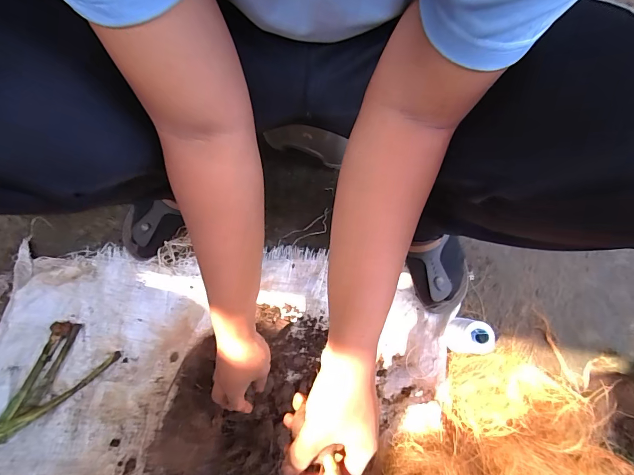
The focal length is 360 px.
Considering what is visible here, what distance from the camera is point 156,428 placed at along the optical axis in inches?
25.02

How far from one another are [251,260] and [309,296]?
0.833 ft

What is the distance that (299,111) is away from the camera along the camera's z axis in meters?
0.448

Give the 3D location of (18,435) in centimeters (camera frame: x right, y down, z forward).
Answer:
(-51.0, 34.0, 63.0)

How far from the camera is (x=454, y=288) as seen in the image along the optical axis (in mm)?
654

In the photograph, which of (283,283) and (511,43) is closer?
(511,43)

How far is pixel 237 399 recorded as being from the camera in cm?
50.9

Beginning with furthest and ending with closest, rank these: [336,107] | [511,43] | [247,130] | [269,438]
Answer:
[269,438], [336,107], [247,130], [511,43]

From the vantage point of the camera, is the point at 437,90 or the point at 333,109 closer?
the point at 437,90

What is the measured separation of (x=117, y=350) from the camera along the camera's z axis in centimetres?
66.0

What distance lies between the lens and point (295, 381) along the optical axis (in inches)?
25.57

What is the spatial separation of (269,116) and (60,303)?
540mm

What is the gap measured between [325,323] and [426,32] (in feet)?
1.632

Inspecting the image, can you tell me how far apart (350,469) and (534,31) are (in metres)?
0.408

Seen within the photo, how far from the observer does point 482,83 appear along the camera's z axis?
0.303 m

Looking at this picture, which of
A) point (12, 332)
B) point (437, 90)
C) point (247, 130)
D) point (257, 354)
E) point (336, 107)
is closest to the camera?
point (437, 90)

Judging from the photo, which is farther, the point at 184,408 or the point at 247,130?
the point at 184,408

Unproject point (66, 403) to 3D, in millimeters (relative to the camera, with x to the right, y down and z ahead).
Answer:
(-438, 291, 643)

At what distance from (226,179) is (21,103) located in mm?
170

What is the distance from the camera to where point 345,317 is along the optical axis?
35.2 cm

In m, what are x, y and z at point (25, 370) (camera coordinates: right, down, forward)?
(-0.521, 0.239, 0.660)

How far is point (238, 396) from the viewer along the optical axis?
1.653 feet

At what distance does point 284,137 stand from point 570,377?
2.140 ft
